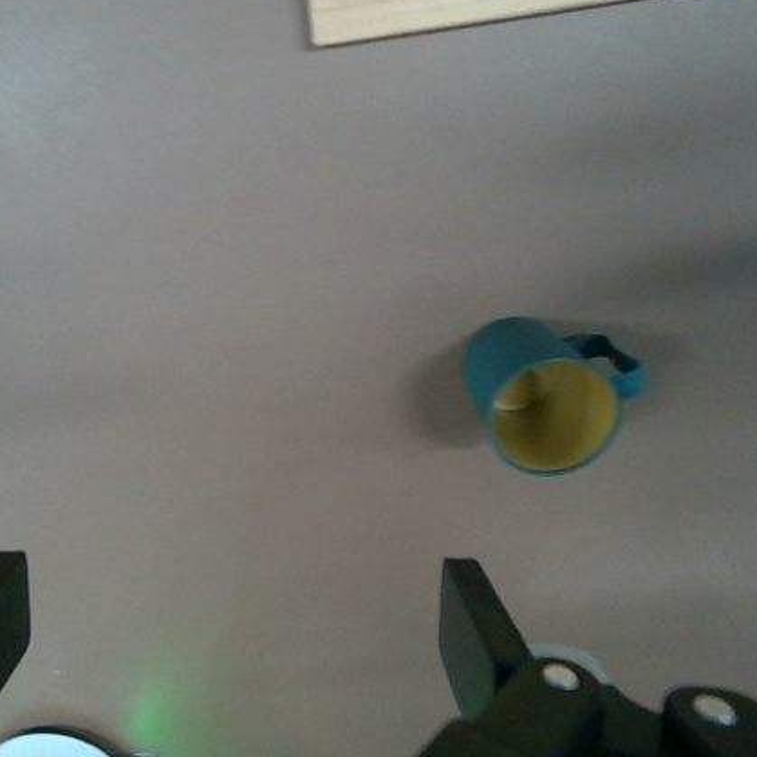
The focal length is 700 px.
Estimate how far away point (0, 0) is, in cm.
46.4
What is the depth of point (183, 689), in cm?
63.3
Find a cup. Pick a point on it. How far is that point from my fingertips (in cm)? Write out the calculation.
Where the fingertips would meet: pixel (236, 595), depth ~ 16.4 cm
Cup: pixel (550, 403), depth ~ 50.4 cm
Forward = object depth - fingertip depth = 50.4 - 16.4 = 34.0 cm
Right of the fingertips ~ 20.5 cm
Down from the fingertips ~ -1.0 cm
Straight-line distance = sqrt(forward**2 + right**2 + down**2) = sqrt(34.0**2 + 20.5**2 + (-1.0)**2) = 39.7 cm
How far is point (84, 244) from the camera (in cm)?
51.2
